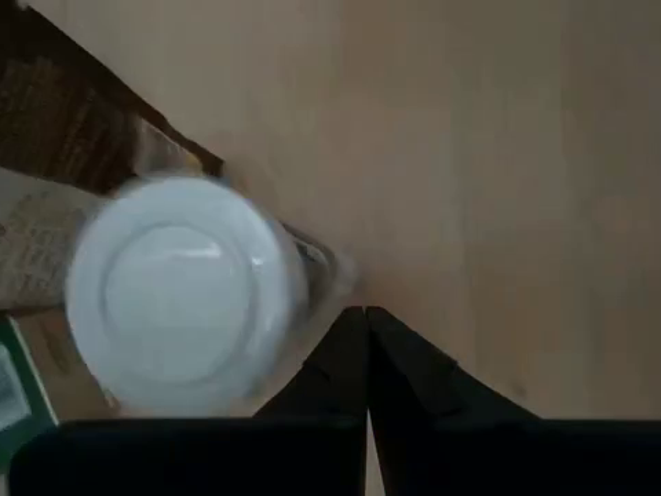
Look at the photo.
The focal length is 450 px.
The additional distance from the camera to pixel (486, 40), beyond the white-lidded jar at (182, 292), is 3.9in.
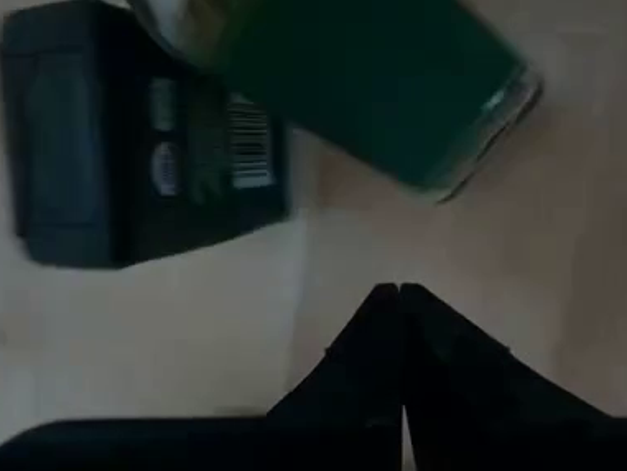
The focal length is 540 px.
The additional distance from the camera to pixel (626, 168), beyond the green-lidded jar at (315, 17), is 1.8in.
